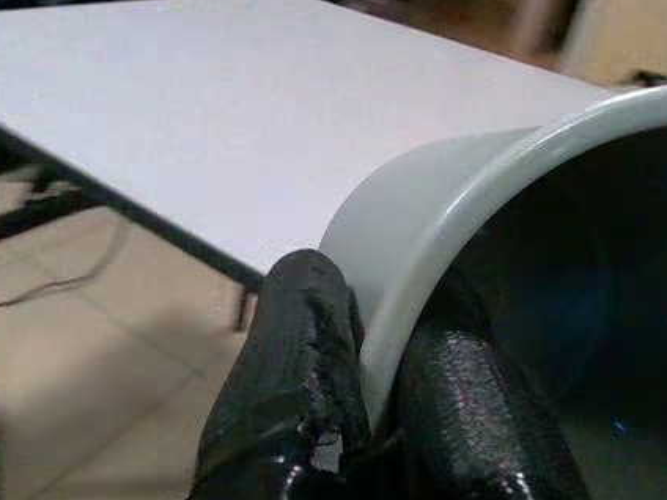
What's the z-distance of the spot at pixel (601, 349) from the camera?
5.4 inches
Report the depth value at the spot at pixel (114, 441).
38.3 inches
What's the range from the camera to the spot at pixel (70, 145)?
16.7 inches
Does the camera see the spot at pixel (230, 225) from a shorter distance than the spot at pixel (562, 371)? (yes/no)
no
how far away is the spot at pixel (562, 371) from the spot at pixel (70, 145)
14.7 inches
Of the spot at pixel (346, 266) and the spot at pixel (176, 195), which is a longer way from the camera?
the spot at pixel (176, 195)
